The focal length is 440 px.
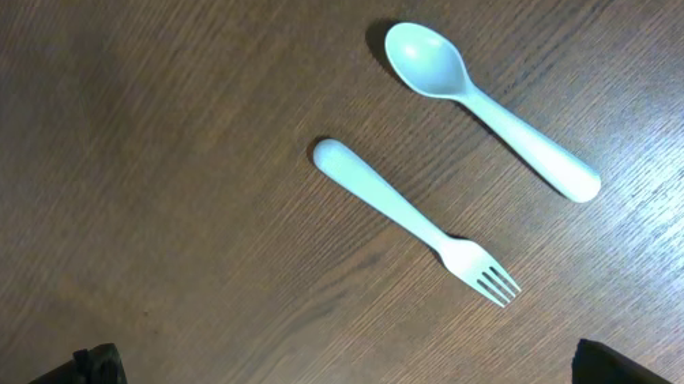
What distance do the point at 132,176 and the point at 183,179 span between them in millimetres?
36

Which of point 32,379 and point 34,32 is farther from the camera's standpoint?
point 32,379

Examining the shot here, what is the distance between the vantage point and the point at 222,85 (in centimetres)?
28.3

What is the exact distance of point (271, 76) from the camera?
0.917ft

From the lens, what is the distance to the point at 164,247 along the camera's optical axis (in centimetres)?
31.4

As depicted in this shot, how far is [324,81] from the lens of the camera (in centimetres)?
27.7

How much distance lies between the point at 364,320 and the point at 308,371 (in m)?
0.061

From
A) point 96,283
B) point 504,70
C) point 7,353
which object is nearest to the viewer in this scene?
point 504,70

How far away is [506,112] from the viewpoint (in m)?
0.266

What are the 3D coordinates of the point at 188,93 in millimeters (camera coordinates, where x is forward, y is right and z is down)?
(287, -99, -64)

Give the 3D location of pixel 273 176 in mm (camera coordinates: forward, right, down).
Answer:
(295, -46, -10)

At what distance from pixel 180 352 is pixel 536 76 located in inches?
12.43

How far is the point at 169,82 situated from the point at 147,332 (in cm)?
19.0

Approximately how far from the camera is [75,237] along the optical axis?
1.047 feet

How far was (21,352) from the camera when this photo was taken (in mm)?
349

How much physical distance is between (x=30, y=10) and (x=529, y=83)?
0.317 metres

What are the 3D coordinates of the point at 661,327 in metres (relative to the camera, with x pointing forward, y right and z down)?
(0.296, 0.216, 0.092)

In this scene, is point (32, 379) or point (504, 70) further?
point (32, 379)

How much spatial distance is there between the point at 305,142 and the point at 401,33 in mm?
88

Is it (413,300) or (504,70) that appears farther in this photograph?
(413,300)

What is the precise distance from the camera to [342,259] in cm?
30.5

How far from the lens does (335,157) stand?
0.280 meters

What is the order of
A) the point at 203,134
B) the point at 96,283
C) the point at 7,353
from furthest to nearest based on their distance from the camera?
the point at 7,353
the point at 96,283
the point at 203,134
